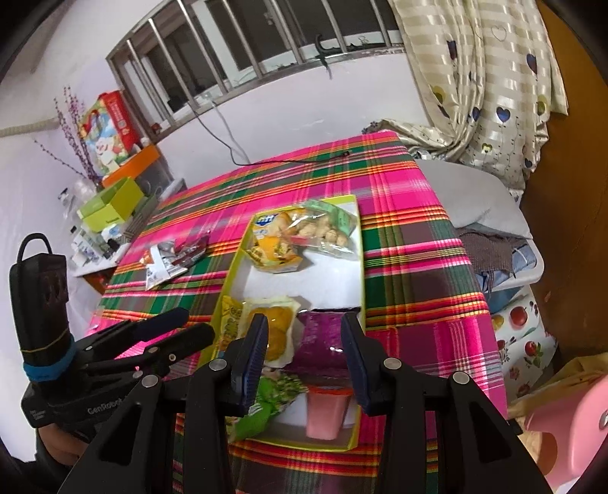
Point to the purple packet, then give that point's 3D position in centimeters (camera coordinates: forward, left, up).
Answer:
(323, 336), at (17.7, -1.6, -6.2)

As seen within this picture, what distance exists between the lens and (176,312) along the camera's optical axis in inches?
7.57

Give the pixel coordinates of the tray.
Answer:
(358,266)

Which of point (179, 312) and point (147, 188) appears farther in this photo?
point (147, 188)

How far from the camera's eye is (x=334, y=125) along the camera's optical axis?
675 mm

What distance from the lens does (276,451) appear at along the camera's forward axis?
15.1 centimetres

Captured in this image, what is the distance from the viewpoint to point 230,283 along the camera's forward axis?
26.9 centimetres

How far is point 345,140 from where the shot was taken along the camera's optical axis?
0.521 m

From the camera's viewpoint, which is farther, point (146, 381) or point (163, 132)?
point (163, 132)

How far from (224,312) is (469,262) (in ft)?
0.895

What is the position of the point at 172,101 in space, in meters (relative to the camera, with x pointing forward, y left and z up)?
(0.684, 0.534, 0.644)

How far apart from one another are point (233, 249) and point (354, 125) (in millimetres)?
587

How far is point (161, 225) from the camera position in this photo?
1.868 ft

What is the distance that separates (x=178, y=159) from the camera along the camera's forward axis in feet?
2.747

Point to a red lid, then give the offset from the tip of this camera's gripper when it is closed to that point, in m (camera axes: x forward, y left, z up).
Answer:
[330, 391], offset (0.013, -0.018, -0.055)

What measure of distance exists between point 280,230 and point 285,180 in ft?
0.820

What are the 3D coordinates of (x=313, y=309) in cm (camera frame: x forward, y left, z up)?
(23.7, -1.0, -5.2)

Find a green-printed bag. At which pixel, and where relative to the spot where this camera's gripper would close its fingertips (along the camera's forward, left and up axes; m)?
(274, 395), offset (0.016, 0.022, -0.061)

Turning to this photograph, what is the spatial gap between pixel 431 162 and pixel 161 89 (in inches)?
41.92

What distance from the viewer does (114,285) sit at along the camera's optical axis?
1.497 ft

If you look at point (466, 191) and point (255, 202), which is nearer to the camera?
point (255, 202)
